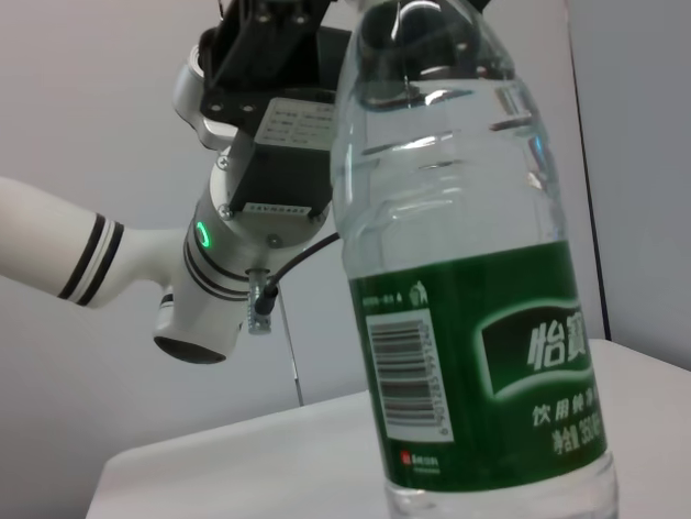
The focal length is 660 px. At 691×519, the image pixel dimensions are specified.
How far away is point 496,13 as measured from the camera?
777mm

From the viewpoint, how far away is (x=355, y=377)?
0.806m

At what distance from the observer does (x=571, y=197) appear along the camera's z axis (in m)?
0.829

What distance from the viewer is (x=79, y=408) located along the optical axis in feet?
2.442

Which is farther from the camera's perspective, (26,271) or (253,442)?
(253,442)

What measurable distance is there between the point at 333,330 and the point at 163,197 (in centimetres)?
24.6

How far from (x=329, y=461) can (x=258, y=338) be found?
200 millimetres

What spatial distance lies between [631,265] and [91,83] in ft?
2.066

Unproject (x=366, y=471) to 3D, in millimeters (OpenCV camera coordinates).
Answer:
(18, 185, 584)

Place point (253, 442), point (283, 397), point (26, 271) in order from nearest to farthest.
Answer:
point (26, 271) < point (253, 442) < point (283, 397)

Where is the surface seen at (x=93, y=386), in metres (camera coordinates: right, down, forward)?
(-0.277, 0.140, 0.744)

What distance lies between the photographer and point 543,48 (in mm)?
795

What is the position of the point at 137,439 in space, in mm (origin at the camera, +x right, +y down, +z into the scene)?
(-235, 203, 762)

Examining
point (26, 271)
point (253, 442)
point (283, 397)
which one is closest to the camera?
point (26, 271)

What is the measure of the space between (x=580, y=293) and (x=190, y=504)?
541 millimetres

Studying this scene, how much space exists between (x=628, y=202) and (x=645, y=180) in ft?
0.141

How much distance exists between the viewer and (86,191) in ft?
2.346

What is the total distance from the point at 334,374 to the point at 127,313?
24.6cm

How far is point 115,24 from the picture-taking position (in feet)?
2.294

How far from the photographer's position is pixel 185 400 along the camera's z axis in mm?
767

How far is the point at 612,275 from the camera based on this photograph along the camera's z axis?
81.8 cm

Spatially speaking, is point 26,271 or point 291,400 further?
point 291,400
